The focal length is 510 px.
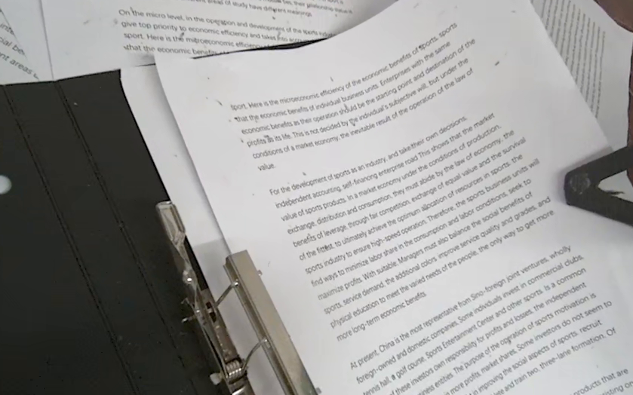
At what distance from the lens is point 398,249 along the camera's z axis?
0.259 meters

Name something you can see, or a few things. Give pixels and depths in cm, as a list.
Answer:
- top sheet (455, 310): 25.7 cm

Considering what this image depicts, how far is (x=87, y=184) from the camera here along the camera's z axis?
0.673ft

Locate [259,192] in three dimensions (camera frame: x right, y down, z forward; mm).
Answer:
(-27, -1, 240)

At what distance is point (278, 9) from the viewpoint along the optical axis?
30.3 centimetres

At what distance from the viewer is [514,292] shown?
0.269 meters

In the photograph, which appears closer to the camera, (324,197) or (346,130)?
(324,197)

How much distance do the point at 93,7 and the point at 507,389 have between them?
265mm

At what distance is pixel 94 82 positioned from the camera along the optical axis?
22.8cm

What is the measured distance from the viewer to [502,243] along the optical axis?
0.902ft

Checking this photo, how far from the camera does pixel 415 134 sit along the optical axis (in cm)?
29.1

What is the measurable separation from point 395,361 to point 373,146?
0.111 metres

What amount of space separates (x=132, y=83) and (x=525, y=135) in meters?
0.206

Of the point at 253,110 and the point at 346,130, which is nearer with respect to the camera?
the point at 253,110

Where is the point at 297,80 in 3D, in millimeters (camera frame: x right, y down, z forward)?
(-10, -58, 282)

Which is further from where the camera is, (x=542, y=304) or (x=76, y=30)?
(x=542, y=304)

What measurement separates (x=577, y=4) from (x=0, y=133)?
1.625 feet

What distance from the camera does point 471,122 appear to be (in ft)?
0.955
